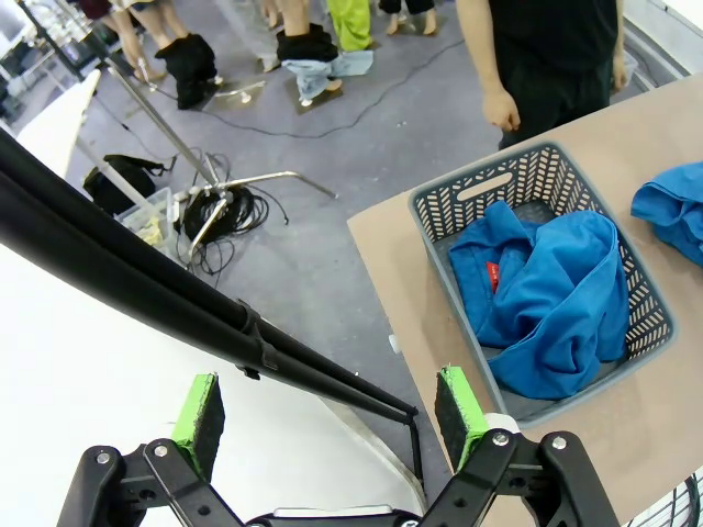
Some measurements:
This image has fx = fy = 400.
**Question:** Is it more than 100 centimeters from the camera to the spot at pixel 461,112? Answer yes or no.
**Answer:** Yes

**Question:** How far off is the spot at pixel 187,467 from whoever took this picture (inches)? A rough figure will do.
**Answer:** 3

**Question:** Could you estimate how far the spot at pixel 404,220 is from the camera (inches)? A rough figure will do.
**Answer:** 24

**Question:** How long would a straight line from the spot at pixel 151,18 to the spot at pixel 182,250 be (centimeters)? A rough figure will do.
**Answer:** 150

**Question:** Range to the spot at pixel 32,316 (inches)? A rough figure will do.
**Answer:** 19

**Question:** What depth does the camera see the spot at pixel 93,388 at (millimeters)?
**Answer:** 488

